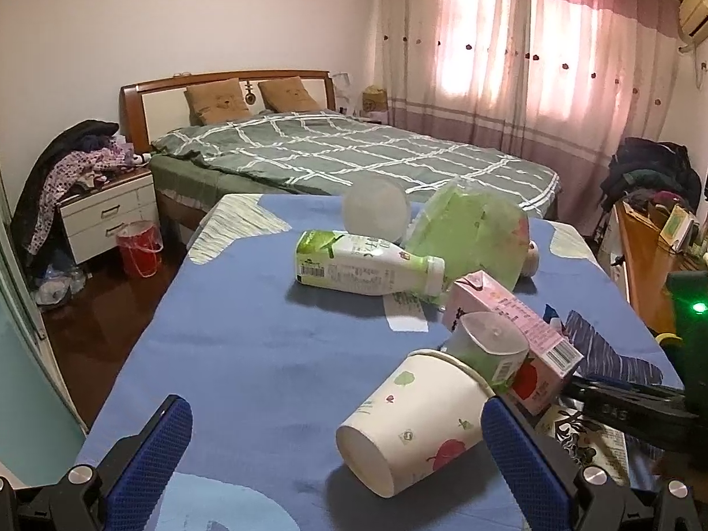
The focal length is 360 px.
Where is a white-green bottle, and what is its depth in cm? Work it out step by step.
Pixel: (345, 262)
Edges: (295, 253), (443, 278)
Size in pixels = √((443 − 295)² + (278 − 253)²) = 150 px
Physical size ≈ 15.2 cm
Distance from the camera = focal length × physical size / size in pixels = 360 × 15.2 / 150 = 36.5 cm
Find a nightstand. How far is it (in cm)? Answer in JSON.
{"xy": [95, 215], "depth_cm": 158.4}
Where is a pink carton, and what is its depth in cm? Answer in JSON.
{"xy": [553, 358], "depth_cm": 21.9}
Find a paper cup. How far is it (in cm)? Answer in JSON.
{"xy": [422, 418], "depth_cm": 18.9}
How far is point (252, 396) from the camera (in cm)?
26.2
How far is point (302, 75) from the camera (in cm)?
264.6
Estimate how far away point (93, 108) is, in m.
1.60
